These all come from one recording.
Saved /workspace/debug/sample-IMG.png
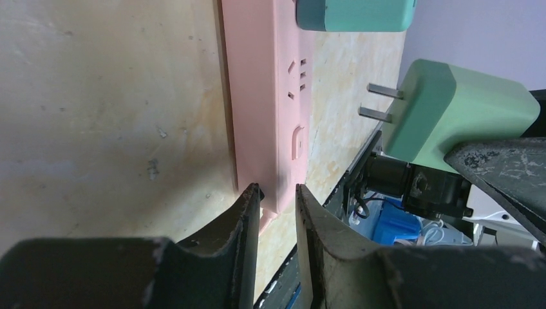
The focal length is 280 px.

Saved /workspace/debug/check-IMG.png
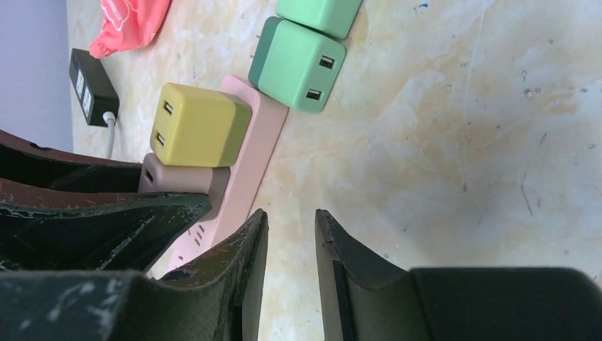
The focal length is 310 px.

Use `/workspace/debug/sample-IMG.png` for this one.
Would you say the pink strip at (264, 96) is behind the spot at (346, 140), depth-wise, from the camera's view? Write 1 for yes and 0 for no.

0

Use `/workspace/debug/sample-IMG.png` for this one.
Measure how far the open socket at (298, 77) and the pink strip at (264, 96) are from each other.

2.1 centimetres

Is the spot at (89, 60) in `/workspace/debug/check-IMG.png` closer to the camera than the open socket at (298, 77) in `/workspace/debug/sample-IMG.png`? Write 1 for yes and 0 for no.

0

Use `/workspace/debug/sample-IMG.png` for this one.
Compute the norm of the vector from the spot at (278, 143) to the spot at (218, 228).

5.9 centimetres

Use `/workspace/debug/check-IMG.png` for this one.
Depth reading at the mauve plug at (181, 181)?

17.3 centimetres

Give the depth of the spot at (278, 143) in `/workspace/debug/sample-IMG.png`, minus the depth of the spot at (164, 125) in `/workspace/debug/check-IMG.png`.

-2.4 centimetres

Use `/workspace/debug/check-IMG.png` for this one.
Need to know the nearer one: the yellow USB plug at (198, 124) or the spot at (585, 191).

The spot at (585, 191)

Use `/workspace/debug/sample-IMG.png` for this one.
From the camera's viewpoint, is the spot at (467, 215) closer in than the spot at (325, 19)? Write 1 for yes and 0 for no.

0

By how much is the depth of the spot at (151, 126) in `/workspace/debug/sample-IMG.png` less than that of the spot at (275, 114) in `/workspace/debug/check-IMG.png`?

8.3 centimetres

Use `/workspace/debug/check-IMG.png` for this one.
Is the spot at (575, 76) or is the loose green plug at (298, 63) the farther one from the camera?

The loose green plug at (298, 63)

